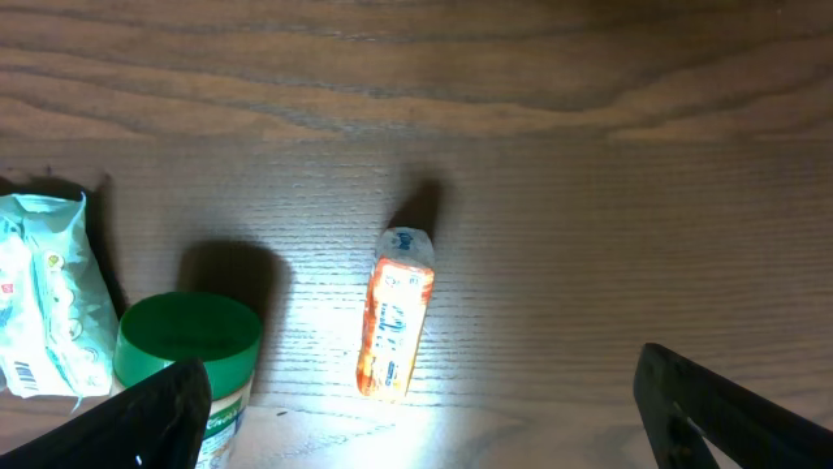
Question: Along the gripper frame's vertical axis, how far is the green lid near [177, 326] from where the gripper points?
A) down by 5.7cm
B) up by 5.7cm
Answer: A

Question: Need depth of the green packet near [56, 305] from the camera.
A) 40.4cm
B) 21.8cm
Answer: B

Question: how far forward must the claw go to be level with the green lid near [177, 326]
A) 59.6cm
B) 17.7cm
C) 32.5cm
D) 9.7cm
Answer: D

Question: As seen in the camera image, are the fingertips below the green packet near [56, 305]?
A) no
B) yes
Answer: B

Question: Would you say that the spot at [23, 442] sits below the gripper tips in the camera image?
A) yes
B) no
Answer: A

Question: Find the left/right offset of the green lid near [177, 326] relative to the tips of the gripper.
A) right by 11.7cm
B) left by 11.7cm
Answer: B

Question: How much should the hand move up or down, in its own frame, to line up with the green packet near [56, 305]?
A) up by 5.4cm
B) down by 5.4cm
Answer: B

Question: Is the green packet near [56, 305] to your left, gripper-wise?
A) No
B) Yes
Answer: B

